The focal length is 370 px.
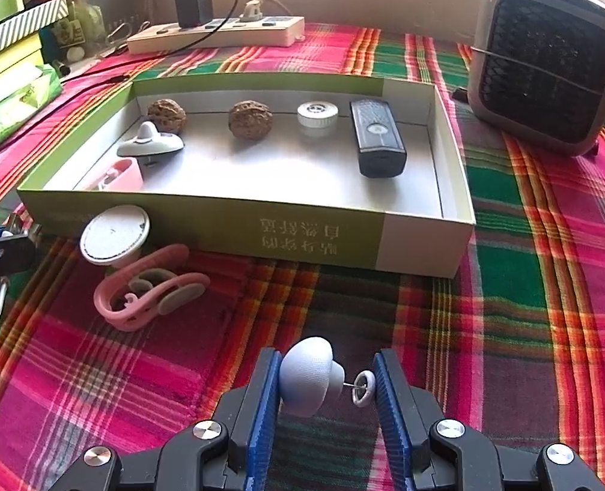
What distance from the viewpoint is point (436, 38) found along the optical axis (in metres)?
0.50

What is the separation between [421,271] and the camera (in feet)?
0.52

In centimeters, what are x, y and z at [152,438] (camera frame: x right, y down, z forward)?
(-5.7, 7.1, 11.6)

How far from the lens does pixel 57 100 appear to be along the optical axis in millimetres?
361

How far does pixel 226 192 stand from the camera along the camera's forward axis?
20.7cm

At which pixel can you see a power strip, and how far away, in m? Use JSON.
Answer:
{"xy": [222, 36], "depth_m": 0.419}

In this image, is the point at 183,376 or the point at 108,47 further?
the point at 108,47

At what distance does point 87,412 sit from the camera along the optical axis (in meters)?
0.12

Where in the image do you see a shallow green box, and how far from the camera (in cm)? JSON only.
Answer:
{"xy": [230, 223], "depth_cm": 15.7}

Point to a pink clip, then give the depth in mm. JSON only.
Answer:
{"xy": [145, 293], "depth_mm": 141}

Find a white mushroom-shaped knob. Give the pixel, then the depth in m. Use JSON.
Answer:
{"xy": [304, 383], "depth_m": 0.102}

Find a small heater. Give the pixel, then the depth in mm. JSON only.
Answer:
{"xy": [545, 62], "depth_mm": 199}

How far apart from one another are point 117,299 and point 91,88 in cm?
33.7

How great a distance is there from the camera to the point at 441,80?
335 millimetres

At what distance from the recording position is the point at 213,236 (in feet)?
0.54

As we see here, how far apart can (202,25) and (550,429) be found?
0.56 metres

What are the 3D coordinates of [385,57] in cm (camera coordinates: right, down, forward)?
(9.2, -21.7, 37.9)

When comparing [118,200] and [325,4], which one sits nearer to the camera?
[118,200]

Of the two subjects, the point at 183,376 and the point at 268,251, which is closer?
the point at 183,376

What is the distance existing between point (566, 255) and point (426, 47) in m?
0.37

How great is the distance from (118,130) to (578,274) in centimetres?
32.9

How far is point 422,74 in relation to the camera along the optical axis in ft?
1.13
